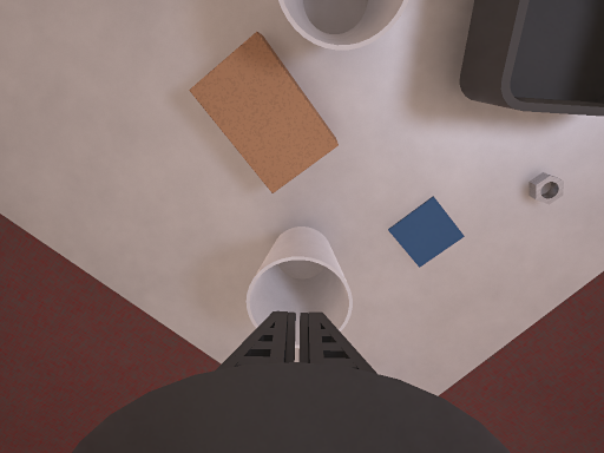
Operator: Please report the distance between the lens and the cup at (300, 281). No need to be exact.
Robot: 17 in
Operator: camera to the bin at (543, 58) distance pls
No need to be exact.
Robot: 14 in
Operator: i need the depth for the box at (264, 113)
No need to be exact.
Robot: 14 in
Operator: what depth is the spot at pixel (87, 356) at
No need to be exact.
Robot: 60 in
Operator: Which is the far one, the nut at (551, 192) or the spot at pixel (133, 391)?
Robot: the spot at pixel (133, 391)
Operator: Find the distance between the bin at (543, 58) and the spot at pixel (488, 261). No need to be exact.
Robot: 8 in
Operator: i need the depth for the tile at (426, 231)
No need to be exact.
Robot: 17 in
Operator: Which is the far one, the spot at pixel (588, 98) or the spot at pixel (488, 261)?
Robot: the spot at pixel (488, 261)
